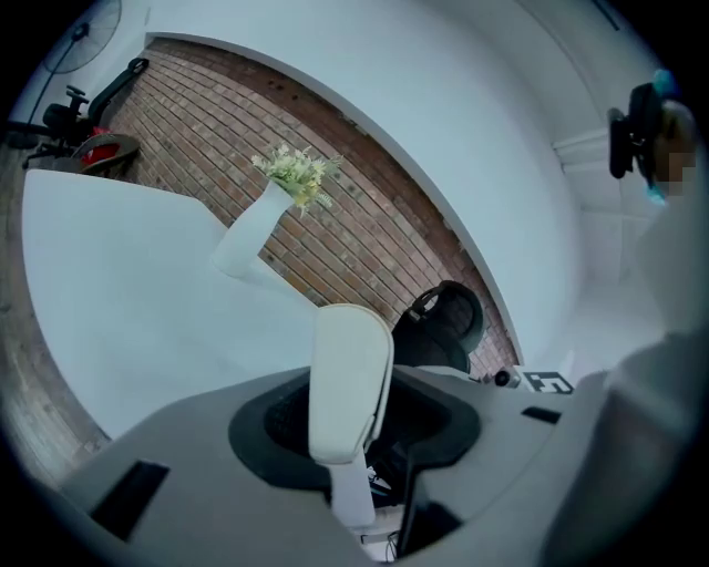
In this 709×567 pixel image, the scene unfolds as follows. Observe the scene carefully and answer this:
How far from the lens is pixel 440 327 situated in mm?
404

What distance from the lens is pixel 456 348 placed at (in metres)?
0.33

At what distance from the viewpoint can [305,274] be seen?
0.74 metres

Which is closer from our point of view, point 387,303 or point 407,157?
point 407,157

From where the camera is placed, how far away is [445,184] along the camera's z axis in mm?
596

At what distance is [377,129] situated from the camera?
20.81 inches

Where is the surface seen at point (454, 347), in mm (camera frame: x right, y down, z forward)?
(227, 148, 331)

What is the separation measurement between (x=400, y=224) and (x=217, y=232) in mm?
735

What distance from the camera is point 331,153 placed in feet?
2.06

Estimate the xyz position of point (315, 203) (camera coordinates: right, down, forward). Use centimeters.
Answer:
(-16.7, -33.8, 67.1)

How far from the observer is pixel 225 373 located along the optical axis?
17.7 centimetres

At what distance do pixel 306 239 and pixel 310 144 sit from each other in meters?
0.44

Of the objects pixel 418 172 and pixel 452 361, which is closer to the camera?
pixel 452 361

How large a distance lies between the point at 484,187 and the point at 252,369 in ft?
3.48

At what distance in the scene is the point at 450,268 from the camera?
0.84 metres

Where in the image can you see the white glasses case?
(351, 371)

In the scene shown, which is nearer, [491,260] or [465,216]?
[465,216]

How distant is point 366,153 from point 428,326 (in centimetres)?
75.0
